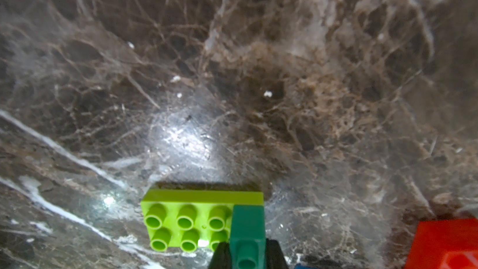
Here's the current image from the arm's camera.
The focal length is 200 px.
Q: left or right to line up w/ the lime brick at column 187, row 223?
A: Left.
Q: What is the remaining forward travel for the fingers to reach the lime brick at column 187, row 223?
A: 0.011m.
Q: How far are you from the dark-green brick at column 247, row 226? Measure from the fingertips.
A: 0.016m.
